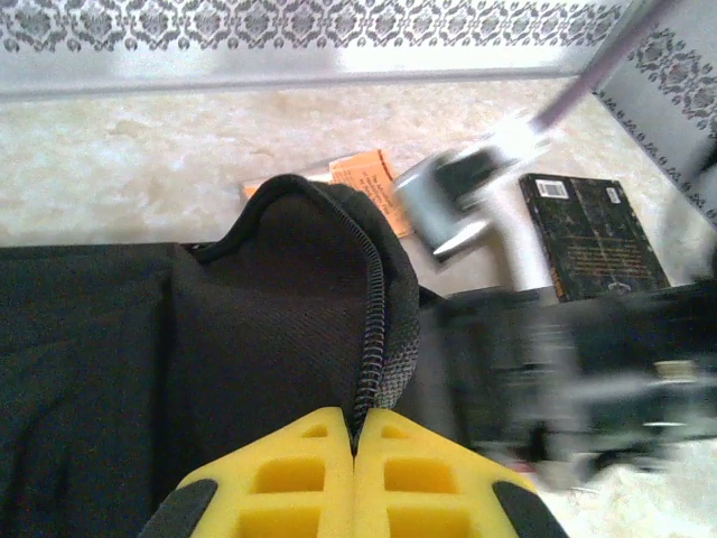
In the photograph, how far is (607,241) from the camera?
1.765 ft

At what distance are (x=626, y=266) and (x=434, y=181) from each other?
460 millimetres

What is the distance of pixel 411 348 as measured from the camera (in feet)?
0.341

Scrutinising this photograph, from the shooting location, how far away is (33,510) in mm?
249

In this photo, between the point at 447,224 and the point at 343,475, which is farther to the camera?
the point at 447,224

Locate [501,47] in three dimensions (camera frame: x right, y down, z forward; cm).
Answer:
(24.4, -36.6, 71.0)

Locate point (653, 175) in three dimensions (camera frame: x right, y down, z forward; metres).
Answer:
(0.461, -0.148, 0.664)

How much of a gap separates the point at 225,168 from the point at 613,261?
0.468m

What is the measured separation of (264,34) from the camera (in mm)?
560

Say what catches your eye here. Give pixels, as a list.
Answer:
- zip (374, 304)

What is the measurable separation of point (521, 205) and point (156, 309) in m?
0.454

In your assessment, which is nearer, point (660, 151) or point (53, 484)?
point (53, 484)

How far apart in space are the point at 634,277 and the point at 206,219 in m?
0.491

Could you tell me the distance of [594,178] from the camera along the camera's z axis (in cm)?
59.9

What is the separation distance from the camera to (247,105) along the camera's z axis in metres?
0.563

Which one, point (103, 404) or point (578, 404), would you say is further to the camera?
point (103, 404)

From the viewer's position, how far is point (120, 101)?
1.716 ft

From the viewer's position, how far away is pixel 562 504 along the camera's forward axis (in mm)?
375
